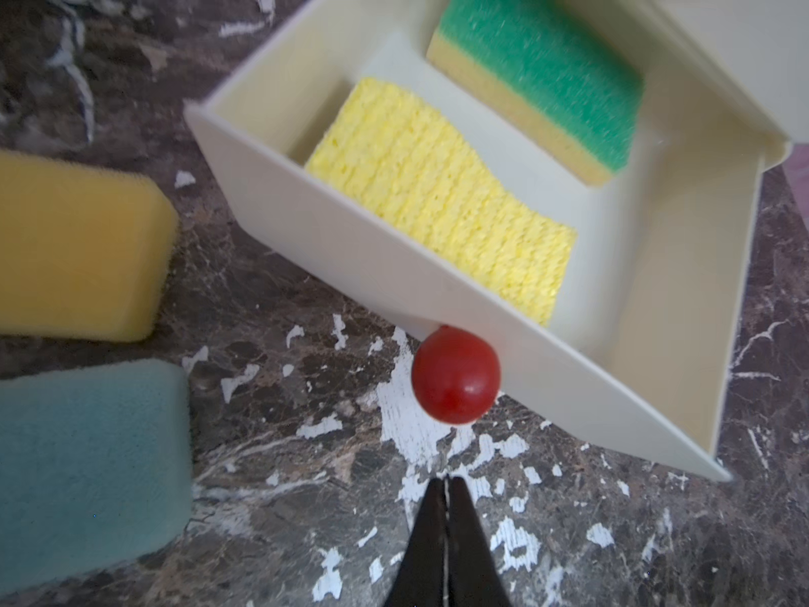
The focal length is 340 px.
The distance from the camera to the red knob is 4.1 in.
To fit around the red knob, the fingers should spread 1.1 in.
The direct distance between the yellow sponge at pixel x=445, y=219 and the red knob at pixel x=456, y=380 works out to 2.4 in.
